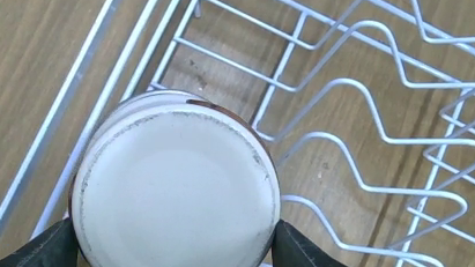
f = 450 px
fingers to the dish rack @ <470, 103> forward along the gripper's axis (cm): 15
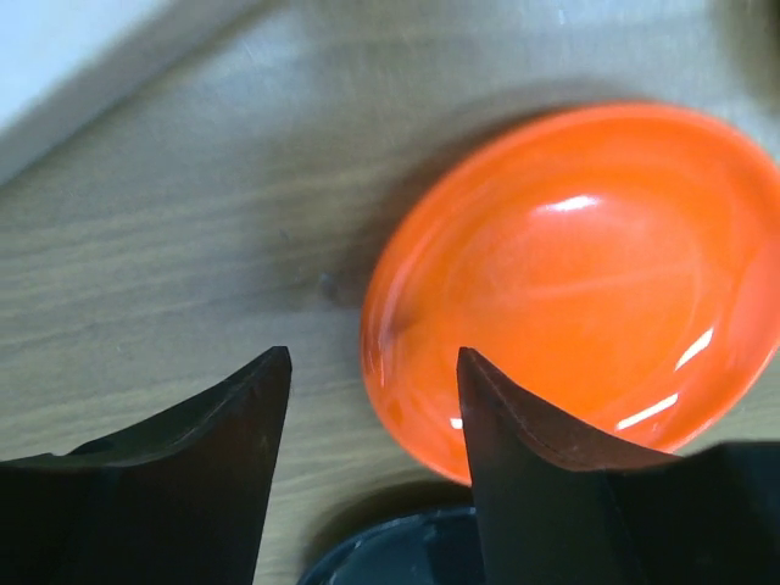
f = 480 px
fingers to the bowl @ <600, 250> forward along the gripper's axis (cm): 4
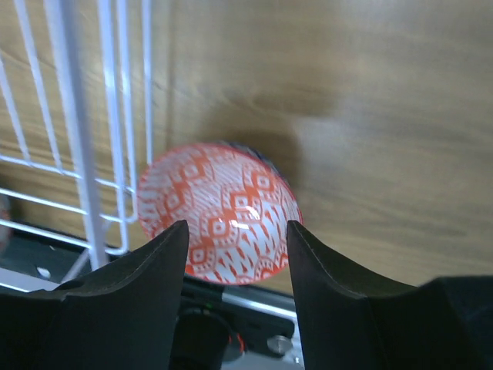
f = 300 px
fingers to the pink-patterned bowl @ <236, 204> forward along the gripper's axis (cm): 5
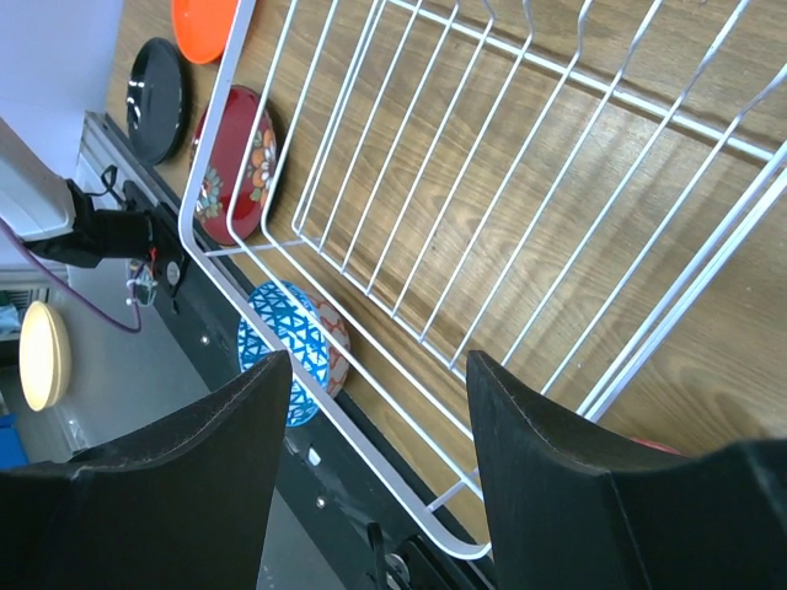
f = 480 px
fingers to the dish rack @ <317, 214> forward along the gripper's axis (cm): 26
